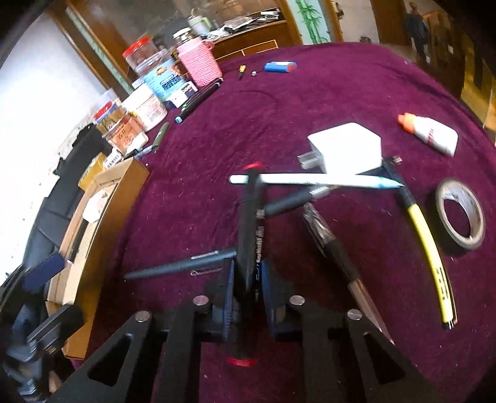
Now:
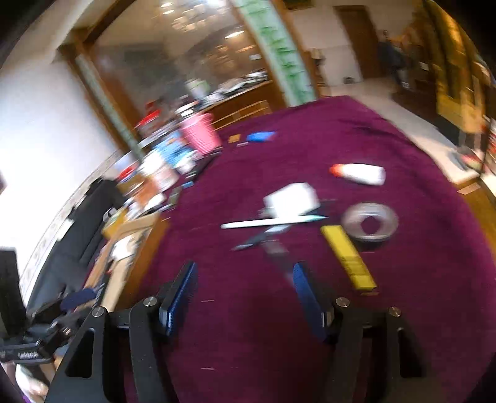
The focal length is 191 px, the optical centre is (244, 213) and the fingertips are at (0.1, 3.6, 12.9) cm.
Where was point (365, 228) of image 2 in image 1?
[450, 220]
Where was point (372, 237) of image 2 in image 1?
[464, 240]
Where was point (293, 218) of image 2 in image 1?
[348, 179]
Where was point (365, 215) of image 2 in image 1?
[451, 199]
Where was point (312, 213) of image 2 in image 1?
[381, 175]
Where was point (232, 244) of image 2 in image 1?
[240, 209]
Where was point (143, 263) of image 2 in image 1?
[111, 228]
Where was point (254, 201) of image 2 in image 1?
[276, 142]
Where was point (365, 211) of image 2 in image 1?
[450, 192]
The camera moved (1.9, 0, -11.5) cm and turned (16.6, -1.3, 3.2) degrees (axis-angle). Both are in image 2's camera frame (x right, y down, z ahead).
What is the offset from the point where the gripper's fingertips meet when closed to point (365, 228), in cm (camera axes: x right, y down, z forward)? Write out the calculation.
Match in image 1: (450, 220)
Lens distortion: too large to triangulate
Depth by eye ≈ 18.4 cm
Right of the camera ≈ 13.6 cm
Down from the camera ≈ 1.6 cm
From the fingertips = (right, down, depth) − fingertips = (13.6, 1.6, 18.4) − (0.1, 3.6, 12.9) = (13.5, -2.0, 5.5) cm
Between the fingers? no
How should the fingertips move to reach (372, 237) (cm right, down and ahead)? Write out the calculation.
Match in image 1: (464, 240)
Lens distortion: too large to triangulate
Depth by eye ≈ 16.3 cm
Right of the camera ≈ 13.1 cm
Down from the camera ≈ 2.4 cm
From the fingertips = (right, down, depth) − fingertips = (13.1, 2.4, 16.3) − (0.1, 3.6, 12.9) = (13.0, -1.2, 3.4) cm
Between the fingers? no
